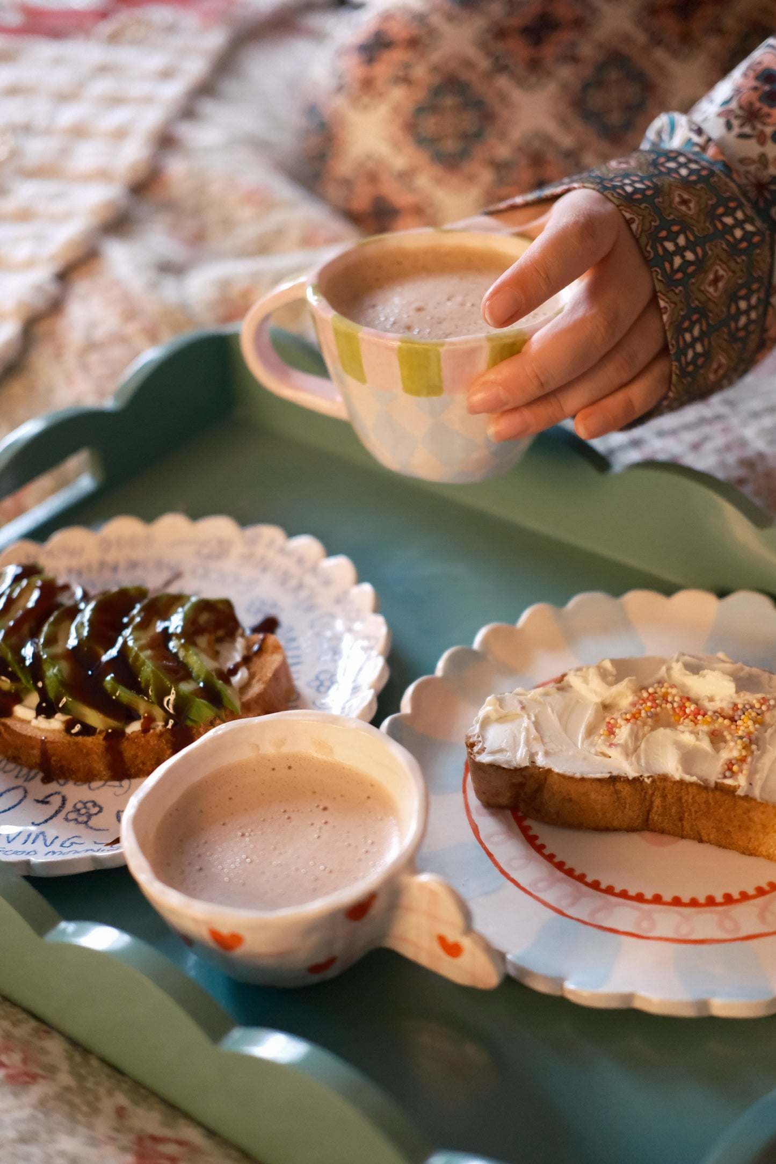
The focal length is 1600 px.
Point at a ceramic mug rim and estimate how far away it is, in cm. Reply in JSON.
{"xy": [284, 913], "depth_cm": 48.5}
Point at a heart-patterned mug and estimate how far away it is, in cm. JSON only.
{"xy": [334, 914], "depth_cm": 48.9}
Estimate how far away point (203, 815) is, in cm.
53.5
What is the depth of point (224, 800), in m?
0.540
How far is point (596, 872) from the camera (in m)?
0.567
